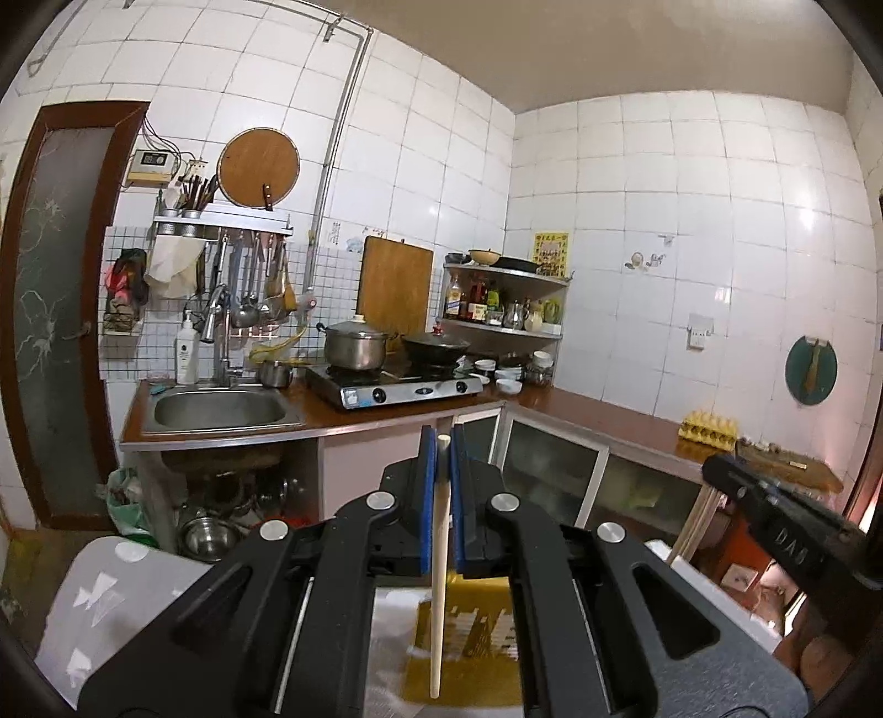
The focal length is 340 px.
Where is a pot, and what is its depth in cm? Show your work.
Location: (354, 345)
Endpoints: (324, 351), (388, 337)
Apparent size = √((388 - 324)² + (351 - 337)²) = 66 px
True size ≈ 25.0 cm
Distance = focal length · true size / apparent size = 340 · 25.0 / 66 = 128.8 cm
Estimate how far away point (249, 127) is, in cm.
104.6
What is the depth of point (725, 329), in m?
1.268
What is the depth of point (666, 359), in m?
1.513
